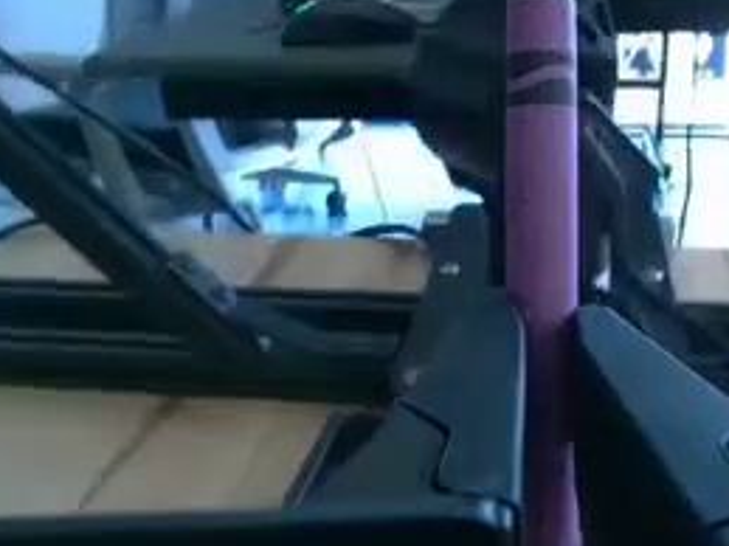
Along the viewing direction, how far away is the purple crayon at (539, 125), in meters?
0.101
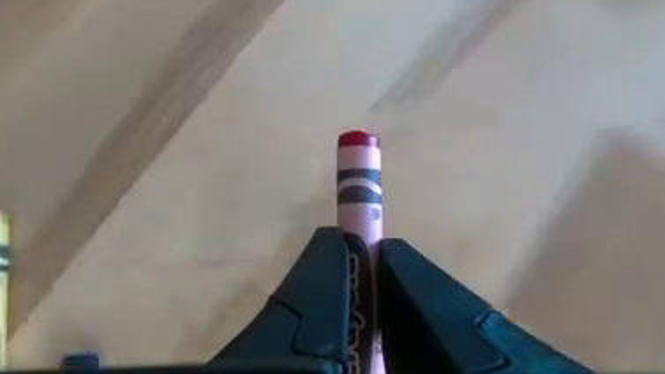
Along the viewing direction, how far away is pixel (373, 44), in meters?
0.147
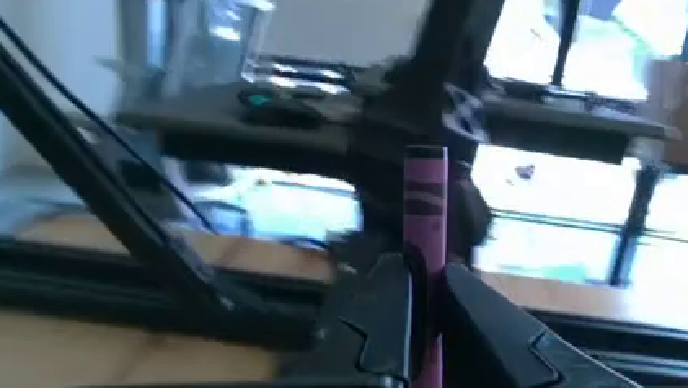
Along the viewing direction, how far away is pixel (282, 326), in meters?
0.370
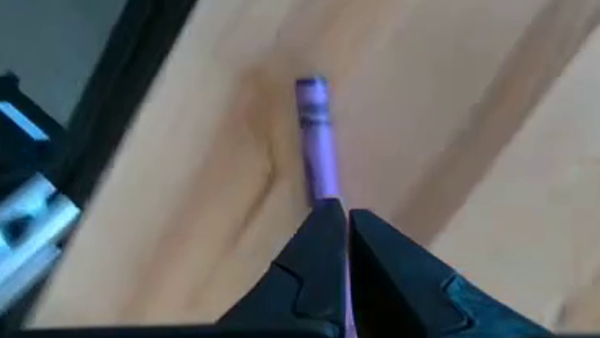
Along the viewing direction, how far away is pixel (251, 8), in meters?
0.150
